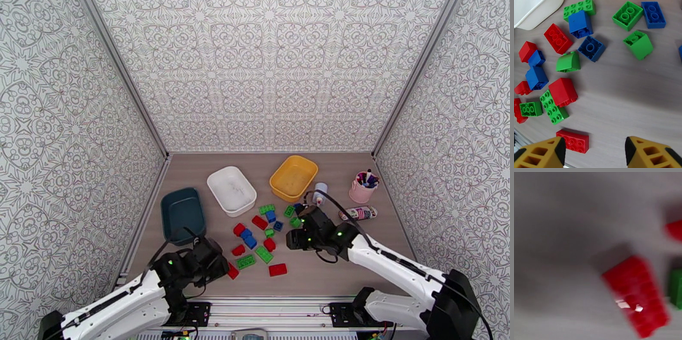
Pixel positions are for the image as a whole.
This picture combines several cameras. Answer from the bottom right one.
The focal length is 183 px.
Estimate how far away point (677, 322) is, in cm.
17.9
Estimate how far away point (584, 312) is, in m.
0.140
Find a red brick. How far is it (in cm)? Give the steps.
Pixel: (636, 295)
Edges: (620, 307), (656, 286)
Apparent size = √((656 - 620)² + (307 - 286)²) = 42 px
Actual size ≈ 3.0 cm
Depth = focal length · actual size / apparent size = 183 · 3.0 / 42 = 13.1 cm
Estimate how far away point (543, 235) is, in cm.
11.5
